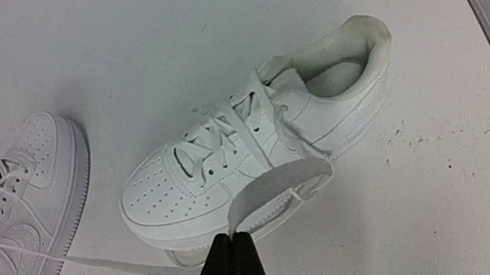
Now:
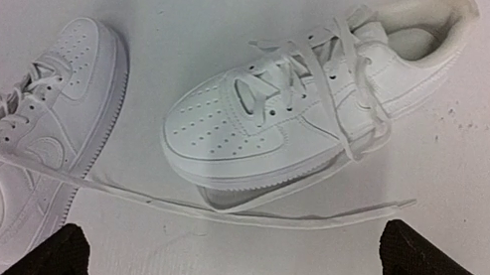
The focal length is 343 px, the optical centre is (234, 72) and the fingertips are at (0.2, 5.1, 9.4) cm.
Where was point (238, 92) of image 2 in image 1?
[177, 159]
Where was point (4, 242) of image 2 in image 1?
out of view
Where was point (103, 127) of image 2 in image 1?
[74, 209]
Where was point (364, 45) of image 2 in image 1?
[278, 94]
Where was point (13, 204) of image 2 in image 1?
out of view
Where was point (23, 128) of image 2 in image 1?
out of view
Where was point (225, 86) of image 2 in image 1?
[166, 156]
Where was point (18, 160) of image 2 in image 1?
out of view
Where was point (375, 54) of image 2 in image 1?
[290, 100]
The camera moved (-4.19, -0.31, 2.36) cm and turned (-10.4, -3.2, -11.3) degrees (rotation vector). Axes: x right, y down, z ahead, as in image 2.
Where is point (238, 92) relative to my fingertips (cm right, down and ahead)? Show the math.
In image 1: (177, 159)
Lens distortion: small
With the camera's turn undone = (177, 159) rotated by (10.4, 3.2, 11.3) degrees = (188, 84)
Shift in x = 188 - 238 = -50 px
Pixels from centre = 188 - 234 = -46 px
Depth = (focal length × move right - pixels from centre × move ahead) / shift = (343 × (-4.19) - (-46) × 2.36) / (-50) = (-1437.17 - (-108.56)) / (-50) = -1328.61 / (-50) = 26.6 cm
Right of the camera = (x - centre x) × depth / focal length = (238 - 234) × 26.6 / 343 = 0.3 cm
Down from the camera = (y - centre y) × depth / focal length = (92 - 72) × 26.6 / 343 = 1.6 cm
Offset = (right, down, depth) - fingertips = (0.3, 1.6, 26.6) - (0.2, 5.1, 9.4) = (0.1, -3.5, 17.2) cm
If I closed now, would that point be between the fingertips? no
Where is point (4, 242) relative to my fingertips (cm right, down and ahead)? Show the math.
In image 1: out of view, so can't triangulate
Depth ≈ 22.5 cm
Right of the camera ≈ -19.9 cm
Down from the camera ≈ 14.8 cm
Offset = (right, down, depth) - fingertips = (-19.9, 14.8, 22.5) - (0.2, 5.1, 9.4) = (-20.1, 9.7, 13.1) cm
If I closed now, would that point be between the fingertips? no
